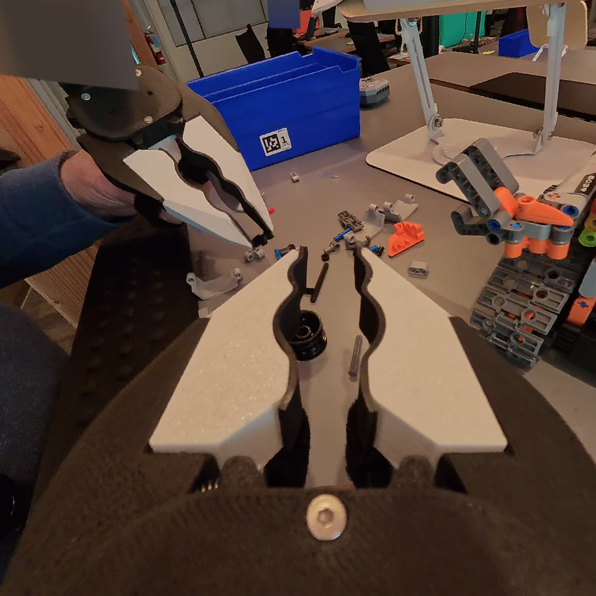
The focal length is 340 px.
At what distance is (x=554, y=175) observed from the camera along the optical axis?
0.311 meters

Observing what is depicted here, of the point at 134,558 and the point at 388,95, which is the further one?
the point at 388,95

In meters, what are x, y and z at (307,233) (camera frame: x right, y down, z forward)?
(0.012, -0.069, 0.354)

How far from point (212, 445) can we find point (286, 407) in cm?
1.5

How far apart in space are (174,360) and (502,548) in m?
0.071

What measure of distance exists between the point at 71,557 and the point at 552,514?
0.237 ft

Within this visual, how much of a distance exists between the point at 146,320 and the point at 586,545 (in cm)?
28.6

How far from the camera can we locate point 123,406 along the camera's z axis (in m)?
0.074

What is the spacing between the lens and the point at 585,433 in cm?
16.1

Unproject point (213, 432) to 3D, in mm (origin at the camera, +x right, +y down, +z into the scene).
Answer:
(-15, 25, 68)

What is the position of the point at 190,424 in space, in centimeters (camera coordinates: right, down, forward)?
(-2.0, 2.4, 7.0)

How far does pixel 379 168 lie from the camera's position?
1.358 ft

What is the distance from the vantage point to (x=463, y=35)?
6.705 feet

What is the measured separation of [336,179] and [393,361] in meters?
0.384

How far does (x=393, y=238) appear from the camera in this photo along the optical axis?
0.306m

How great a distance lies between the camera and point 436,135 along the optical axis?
0.426 m

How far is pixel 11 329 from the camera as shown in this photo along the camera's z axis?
26.1cm

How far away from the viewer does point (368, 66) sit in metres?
2.430

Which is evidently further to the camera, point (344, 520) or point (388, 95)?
point (388, 95)

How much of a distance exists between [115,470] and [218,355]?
0.095 ft
